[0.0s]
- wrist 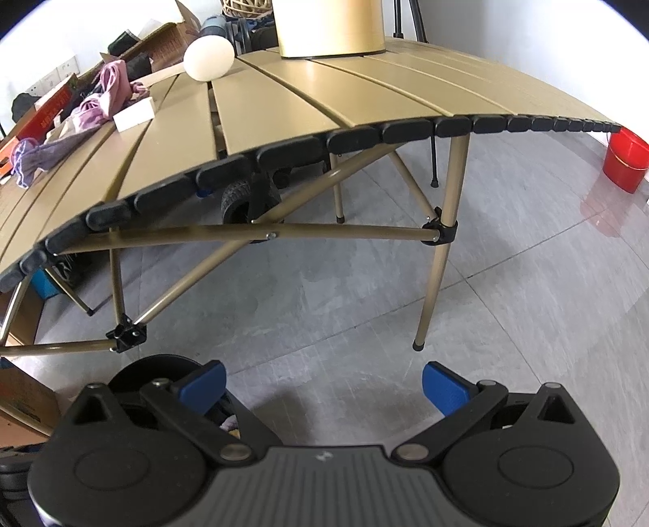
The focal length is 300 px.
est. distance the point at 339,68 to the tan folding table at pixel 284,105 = 0.128 metres
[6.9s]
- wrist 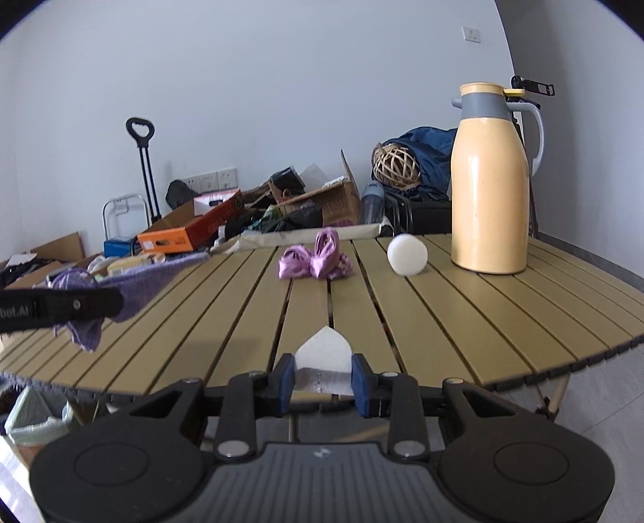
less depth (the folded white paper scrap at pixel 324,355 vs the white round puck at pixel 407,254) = The folded white paper scrap
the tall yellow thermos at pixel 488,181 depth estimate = 0.378 metres
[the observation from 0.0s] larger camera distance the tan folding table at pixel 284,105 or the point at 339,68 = The point at 339,68
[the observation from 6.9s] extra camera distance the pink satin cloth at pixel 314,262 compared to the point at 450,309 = 0.122 metres
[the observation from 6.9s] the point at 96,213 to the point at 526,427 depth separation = 1.155 metres
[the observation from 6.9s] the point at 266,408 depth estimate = 0.092 metres
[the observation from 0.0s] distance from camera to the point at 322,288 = 0.702 metres
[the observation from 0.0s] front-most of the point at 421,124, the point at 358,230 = The point at 421,124
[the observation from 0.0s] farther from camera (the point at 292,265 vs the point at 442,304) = The point at 292,265
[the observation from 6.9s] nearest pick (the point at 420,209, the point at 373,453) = The point at 373,453
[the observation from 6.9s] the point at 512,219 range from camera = 0.388 metres
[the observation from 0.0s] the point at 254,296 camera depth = 0.708 metres
